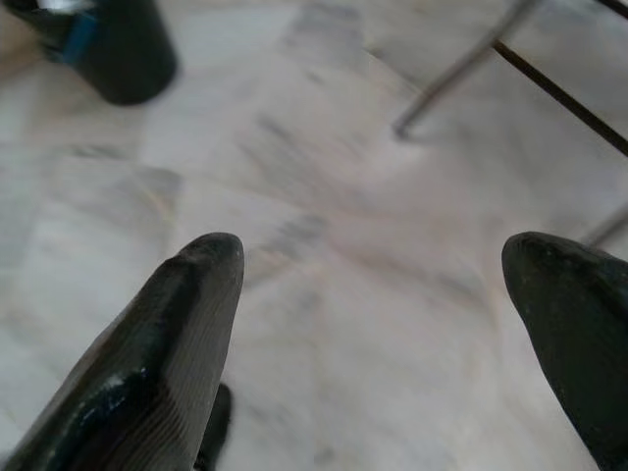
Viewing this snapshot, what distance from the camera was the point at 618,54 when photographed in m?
0.913

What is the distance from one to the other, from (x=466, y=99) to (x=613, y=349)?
964 millimetres

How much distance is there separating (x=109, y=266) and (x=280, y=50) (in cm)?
65.7

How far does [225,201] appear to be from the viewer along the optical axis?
870 millimetres

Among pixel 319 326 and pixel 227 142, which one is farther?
pixel 227 142

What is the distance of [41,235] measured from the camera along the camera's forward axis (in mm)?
885

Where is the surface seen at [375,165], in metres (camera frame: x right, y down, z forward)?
(0.143, -0.143, 0.887)

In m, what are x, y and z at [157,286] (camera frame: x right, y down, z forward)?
(-0.026, 0.009, 0.067)

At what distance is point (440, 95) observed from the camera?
0.923 meters

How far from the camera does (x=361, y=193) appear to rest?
868 mm

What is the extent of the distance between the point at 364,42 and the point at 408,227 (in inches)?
19.42

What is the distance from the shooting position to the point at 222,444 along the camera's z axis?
685 mm

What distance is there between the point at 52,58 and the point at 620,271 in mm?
1038

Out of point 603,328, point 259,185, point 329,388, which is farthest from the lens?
point 259,185

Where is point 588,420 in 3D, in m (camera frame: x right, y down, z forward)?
(0.051, 0.035, 0.072)

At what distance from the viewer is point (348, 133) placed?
915 millimetres

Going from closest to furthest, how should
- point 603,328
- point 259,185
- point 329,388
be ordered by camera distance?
point 603,328 → point 329,388 → point 259,185

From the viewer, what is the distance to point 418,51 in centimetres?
96.9

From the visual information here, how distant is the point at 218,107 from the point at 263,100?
0.110 meters

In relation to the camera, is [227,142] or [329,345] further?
[227,142]

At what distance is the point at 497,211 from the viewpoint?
0.840 meters

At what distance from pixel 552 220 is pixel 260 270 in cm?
61.8

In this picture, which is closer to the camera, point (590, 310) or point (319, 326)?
point (590, 310)
